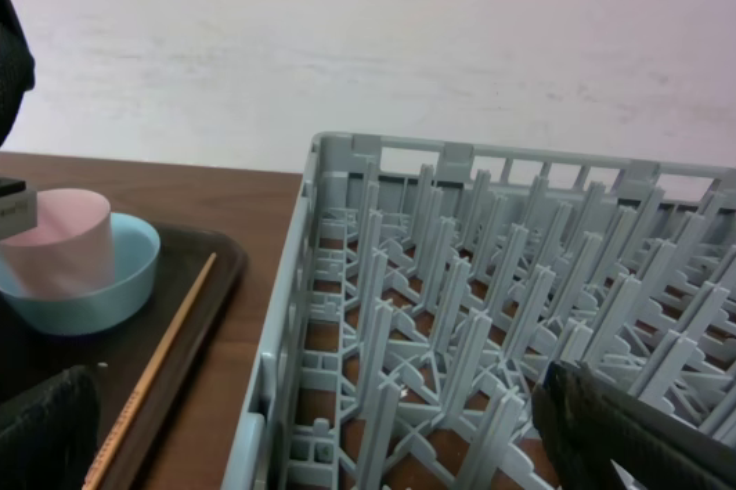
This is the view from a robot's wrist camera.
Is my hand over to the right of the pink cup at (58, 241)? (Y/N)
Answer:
Y.
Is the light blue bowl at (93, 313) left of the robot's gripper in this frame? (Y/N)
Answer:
Y.
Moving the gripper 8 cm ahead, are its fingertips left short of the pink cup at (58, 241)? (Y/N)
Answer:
Y.
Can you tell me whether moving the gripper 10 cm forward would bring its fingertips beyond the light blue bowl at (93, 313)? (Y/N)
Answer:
N.
